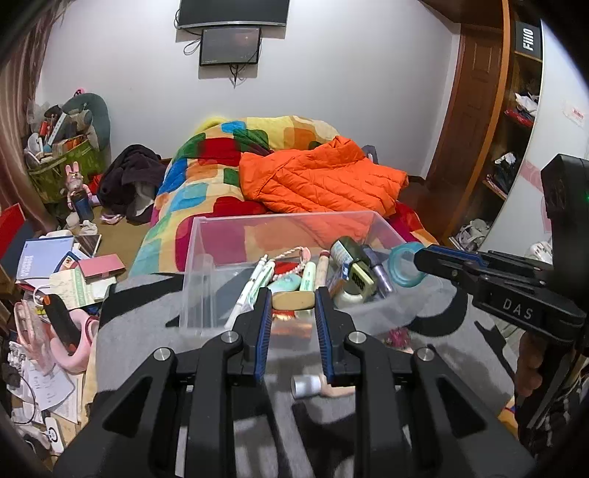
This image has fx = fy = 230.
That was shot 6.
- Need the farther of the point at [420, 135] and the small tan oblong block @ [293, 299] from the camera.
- The point at [420, 135]
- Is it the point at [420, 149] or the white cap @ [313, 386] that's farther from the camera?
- The point at [420, 149]
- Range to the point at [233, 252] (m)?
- 0.295 metres
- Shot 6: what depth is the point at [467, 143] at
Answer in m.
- 1.521 metres
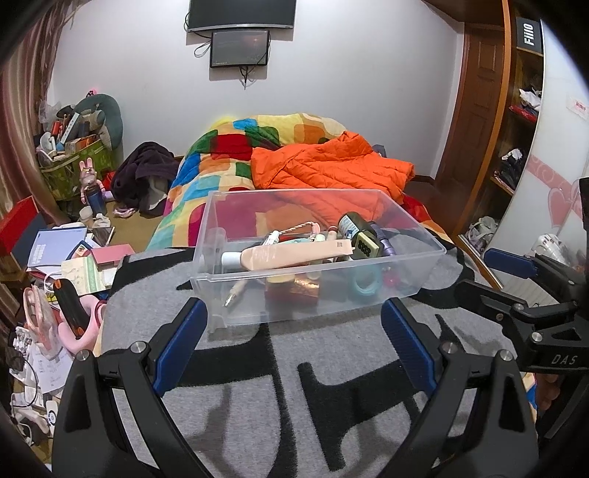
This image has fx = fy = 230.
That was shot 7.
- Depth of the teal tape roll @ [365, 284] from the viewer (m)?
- 0.206 metres
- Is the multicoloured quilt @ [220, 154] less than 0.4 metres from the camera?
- Nope
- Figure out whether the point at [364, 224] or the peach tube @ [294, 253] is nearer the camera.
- The peach tube @ [294, 253]
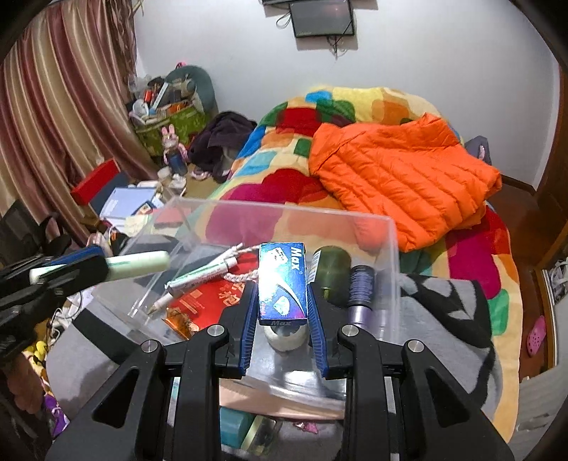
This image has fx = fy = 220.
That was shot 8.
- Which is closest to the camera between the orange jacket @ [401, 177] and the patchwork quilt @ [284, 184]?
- The orange jacket
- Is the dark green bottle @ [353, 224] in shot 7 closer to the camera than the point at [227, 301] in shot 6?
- Nope
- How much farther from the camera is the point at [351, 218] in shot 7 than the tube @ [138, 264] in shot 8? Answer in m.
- 0.193 metres
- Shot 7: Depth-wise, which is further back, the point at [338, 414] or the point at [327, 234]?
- The point at [327, 234]
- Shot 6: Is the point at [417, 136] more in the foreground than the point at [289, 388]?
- Nope
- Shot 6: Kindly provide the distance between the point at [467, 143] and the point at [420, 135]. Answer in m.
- 0.538 metres
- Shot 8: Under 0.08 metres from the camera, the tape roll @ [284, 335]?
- Nope
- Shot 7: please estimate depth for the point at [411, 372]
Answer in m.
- 0.069 metres
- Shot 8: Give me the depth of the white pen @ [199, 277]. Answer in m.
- 0.224 metres
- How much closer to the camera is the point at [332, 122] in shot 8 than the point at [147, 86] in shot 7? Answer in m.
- 0.457 metres
